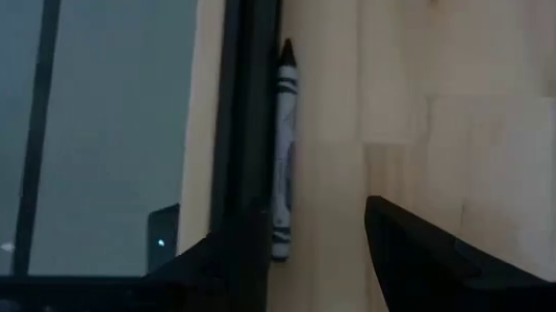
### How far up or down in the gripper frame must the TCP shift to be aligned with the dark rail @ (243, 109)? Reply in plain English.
About 0.029 metres up.

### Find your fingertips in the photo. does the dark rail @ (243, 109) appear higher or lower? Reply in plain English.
The dark rail @ (243, 109) is higher in the photo.

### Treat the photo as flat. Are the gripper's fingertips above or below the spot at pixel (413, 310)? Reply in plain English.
The gripper's fingertips appear above the spot at pixel (413, 310) in the photo.

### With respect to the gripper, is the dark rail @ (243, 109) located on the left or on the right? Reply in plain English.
I'm going with left.

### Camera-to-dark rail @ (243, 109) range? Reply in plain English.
Somewhere near 0.121 metres.

